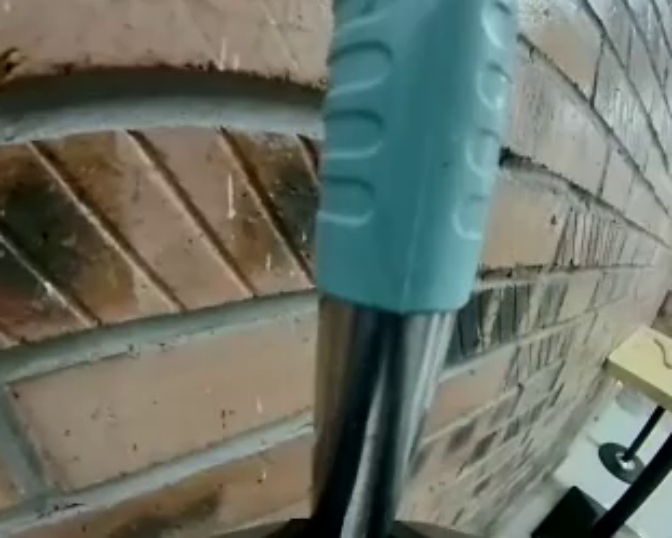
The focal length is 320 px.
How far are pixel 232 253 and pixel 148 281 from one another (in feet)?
0.082

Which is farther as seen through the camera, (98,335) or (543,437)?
(543,437)

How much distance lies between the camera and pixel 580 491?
943mm

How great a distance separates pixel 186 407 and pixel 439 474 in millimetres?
259

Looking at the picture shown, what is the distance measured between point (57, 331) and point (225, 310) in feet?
0.160

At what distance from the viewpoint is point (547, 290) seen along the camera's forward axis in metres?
0.243

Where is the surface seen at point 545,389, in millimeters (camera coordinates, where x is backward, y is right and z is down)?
(-364, 279, 144)

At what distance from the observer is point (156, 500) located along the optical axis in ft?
0.321

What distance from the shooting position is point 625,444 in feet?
4.135

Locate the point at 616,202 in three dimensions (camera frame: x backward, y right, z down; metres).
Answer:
(-0.288, 0.285, -0.088)

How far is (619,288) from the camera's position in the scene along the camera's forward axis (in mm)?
429

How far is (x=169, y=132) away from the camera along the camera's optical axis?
3.07 inches

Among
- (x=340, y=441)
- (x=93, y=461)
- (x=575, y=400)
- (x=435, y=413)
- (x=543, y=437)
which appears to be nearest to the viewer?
(x=340, y=441)

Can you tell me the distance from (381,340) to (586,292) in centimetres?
37.9

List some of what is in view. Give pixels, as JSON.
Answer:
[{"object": "teal grip sleeve", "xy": [420, 61]}]

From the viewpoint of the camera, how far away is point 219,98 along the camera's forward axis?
8.2 cm

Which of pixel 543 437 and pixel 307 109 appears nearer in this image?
pixel 307 109

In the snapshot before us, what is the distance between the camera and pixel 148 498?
0.095 m
